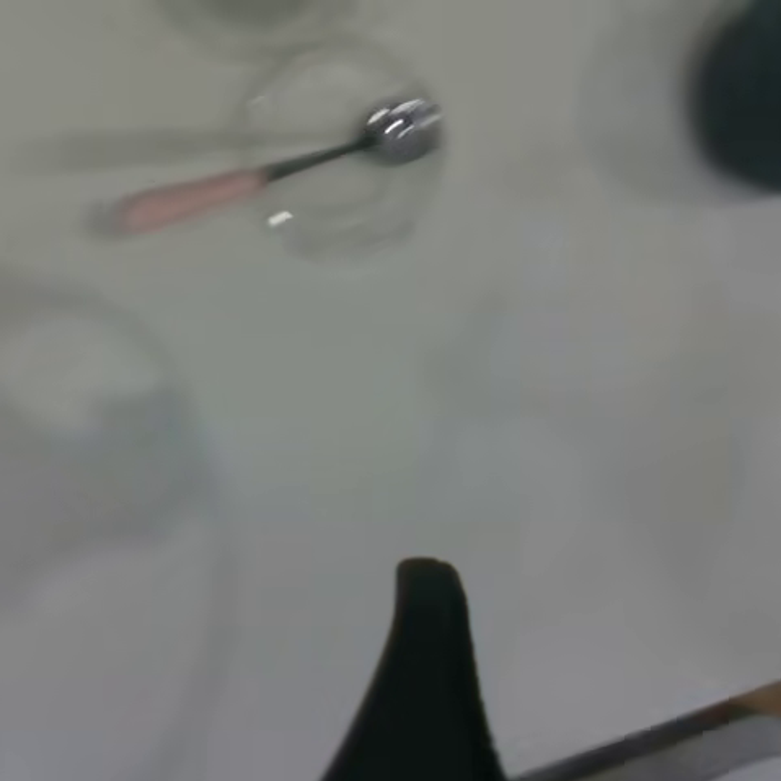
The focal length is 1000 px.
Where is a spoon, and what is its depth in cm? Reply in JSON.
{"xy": [400, 131], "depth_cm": 42.2}
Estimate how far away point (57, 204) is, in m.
0.384
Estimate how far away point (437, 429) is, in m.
0.437
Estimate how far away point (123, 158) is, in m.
0.391
